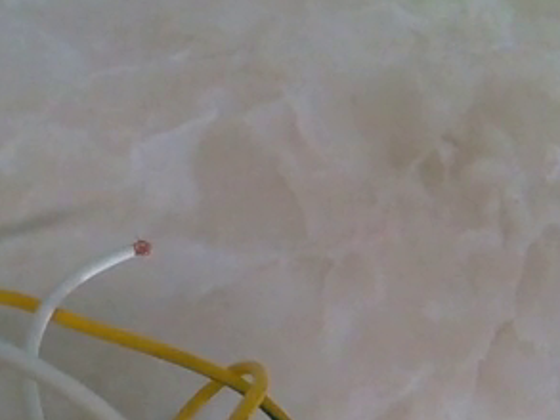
The range from the camera to the spot at (67, 27) is 5.1in.
The spot at (86, 8) is at a depth of 5.2in.
When the spot at (471, 189) and the spot at (130, 54) are compared by camera distance, the farther is the spot at (471, 189).
